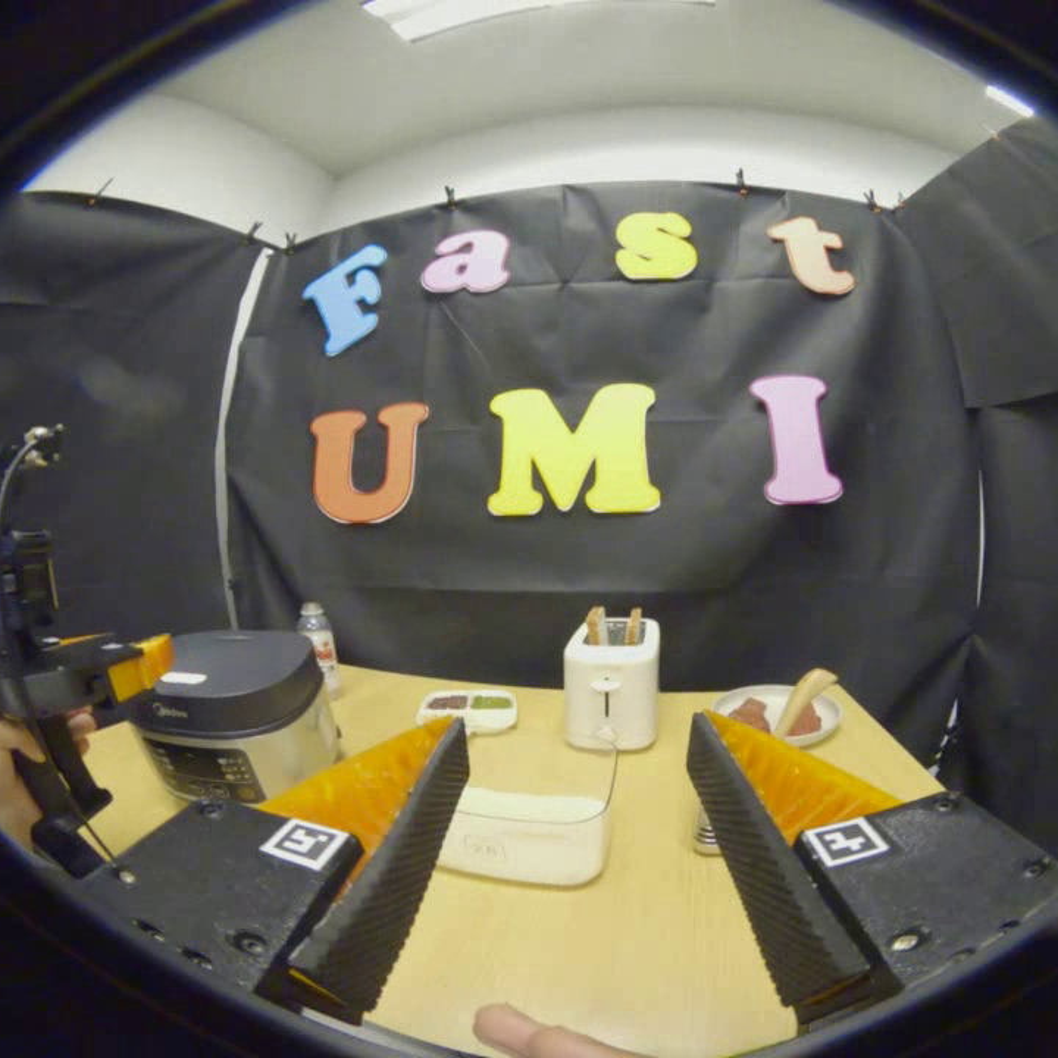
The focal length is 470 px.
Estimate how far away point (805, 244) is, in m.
0.88
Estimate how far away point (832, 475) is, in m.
0.83
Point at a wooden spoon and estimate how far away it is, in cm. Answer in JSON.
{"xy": [816, 681], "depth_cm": 39.6}
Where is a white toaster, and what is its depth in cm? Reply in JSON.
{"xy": [606, 670], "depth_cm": 57.8}
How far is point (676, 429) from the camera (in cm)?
91.8
